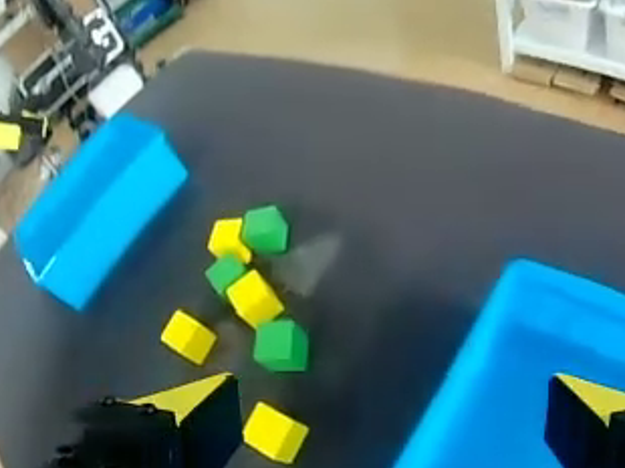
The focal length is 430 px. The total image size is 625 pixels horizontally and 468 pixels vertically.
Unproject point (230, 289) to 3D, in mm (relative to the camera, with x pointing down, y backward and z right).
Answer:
(44, -340, -67)

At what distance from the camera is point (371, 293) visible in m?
0.324

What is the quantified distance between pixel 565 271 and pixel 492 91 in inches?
55.03

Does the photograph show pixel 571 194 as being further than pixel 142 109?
No

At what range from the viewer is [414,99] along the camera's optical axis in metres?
0.438

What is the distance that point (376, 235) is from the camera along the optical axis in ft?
1.163

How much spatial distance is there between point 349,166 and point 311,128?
0.090 m

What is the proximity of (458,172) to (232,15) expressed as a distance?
3.101 m

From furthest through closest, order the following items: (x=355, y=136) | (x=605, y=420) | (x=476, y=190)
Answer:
(x=355, y=136), (x=476, y=190), (x=605, y=420)

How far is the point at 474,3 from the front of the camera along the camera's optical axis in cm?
187.7

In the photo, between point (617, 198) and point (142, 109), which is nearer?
point (617, 198)

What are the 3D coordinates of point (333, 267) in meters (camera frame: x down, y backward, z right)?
(0.027, -0.352, 0.017)

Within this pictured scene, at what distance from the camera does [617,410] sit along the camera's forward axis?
0.215ft

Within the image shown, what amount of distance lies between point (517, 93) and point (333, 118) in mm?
1239

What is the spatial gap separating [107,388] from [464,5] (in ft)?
7.361

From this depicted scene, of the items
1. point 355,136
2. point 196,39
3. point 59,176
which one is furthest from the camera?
point 196,39

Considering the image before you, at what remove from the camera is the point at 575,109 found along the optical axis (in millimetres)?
1249

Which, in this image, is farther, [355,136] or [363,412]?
[355,136]

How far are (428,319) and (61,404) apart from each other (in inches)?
15.93

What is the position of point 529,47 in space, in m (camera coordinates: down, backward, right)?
(-0.701, -1.313, 0.764)

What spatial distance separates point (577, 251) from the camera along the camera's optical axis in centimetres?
27.1

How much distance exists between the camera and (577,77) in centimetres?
126.3

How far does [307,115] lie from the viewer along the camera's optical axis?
0.492 m
